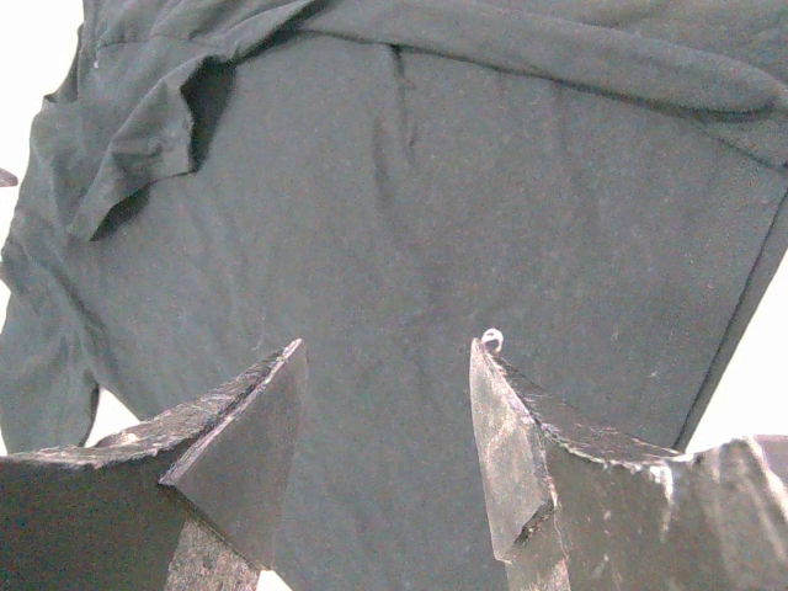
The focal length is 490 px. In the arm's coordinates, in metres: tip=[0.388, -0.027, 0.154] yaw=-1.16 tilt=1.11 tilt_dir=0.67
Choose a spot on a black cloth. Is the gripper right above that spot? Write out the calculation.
Black cloth: pixel (378, 181)
Where the gripper would land: (511, 363)
Gap right in the picture ≈ -0.087 m
Gap up in the picture ≈ 0.122 m
Picture right, in the arm's axes = (cos(yaw), sin(yaw)) = (cos(-1.16), sin(-1.16)) = (0.399, -0.917)
Picture up, in the arm's axes = (-sin(yaw), cos(yaw)) = (0.917, 0.399)
Move = gap right · picture right + gap up · picture up = -0.087 · (0.399, -0.917) + 0.122 · (0.917, 0.399) = (0.077, 0.128) m
Target = tip + move = (0.388, -0.027) + (0.077, 0.128) = (0.465, 0.101) m
Length of the move = √(0.077² + 0.128²) = 0.149 m
Lined up (within 0.02 m)? 0.149 ≥ 0.02, so no
